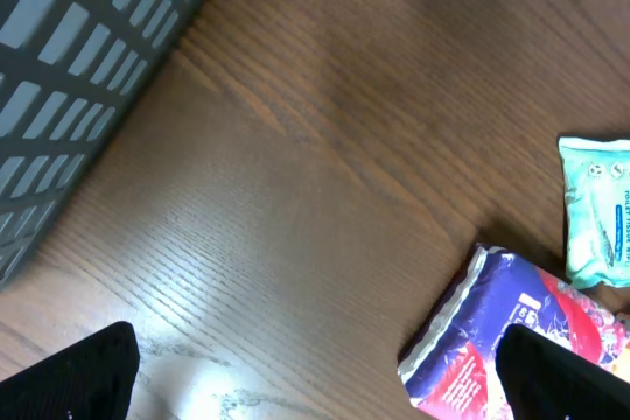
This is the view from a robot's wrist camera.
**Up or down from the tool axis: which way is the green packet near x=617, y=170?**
down

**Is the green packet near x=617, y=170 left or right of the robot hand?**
right

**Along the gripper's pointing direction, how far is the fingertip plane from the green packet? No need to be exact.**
about 21cm

